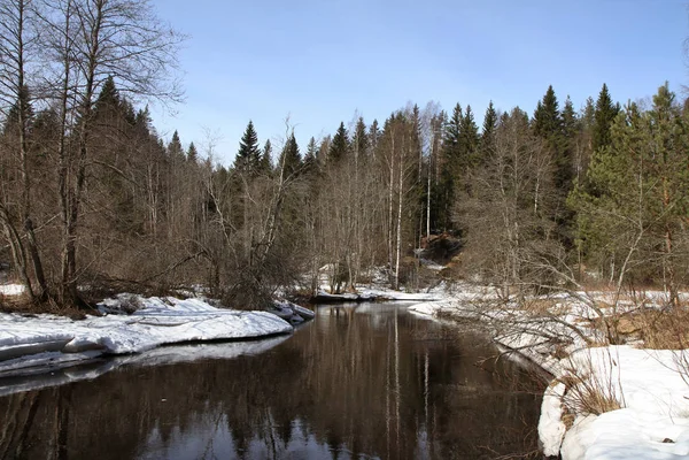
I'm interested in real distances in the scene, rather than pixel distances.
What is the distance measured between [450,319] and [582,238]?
7474 mm

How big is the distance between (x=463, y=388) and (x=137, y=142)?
13.0 meters

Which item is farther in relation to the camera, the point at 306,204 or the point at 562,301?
the point at 306,204

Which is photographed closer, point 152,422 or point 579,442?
point 579,442

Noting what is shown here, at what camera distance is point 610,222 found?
1628cm

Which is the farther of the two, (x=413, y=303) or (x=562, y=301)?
(x=413, y=303)

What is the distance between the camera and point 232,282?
21453mm

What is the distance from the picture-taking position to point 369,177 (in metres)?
42.1

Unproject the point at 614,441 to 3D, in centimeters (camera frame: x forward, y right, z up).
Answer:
(544, 294, -229)

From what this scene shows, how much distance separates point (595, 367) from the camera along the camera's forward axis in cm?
827

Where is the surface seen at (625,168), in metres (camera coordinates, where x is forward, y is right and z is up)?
(17.70, 9.95, 2.18)

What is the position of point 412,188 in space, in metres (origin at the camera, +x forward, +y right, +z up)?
(44.38, 6.07, 3.72)

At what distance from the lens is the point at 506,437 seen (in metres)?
8.26

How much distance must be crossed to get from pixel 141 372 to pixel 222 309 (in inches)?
305

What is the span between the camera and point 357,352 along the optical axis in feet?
51.7

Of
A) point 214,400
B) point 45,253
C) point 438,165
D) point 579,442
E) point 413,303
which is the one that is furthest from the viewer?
point 438,165

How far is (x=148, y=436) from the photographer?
25.9 ft

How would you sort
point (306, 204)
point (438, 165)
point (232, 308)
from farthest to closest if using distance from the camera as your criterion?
point (438, 165) → point (306, 204) → point (232, 308)

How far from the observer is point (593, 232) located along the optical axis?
1945 centimetres

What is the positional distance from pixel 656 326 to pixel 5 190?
18479mm

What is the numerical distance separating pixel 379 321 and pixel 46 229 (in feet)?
46.6

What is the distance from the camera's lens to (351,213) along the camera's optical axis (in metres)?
42.2

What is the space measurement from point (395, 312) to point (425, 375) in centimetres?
1532
